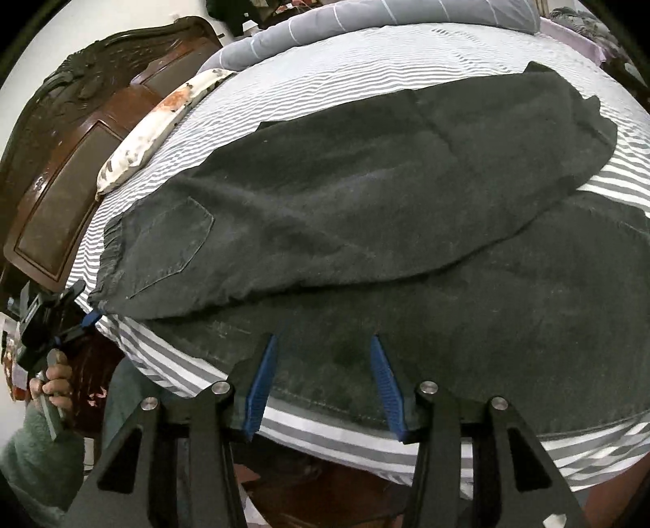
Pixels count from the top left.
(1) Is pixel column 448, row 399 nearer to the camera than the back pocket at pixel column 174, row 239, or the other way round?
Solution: pixel column 448, row 399
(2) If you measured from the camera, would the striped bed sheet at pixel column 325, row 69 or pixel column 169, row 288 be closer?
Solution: pixel column 169, row 288
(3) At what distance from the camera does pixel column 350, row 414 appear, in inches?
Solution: 5.2 inches
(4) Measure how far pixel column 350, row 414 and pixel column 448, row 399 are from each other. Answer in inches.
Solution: 3.2 inches
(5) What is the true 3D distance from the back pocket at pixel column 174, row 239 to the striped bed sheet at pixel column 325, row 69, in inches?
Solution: 16.8 inches
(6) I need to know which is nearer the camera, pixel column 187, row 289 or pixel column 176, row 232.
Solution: pixel column 187, row 289
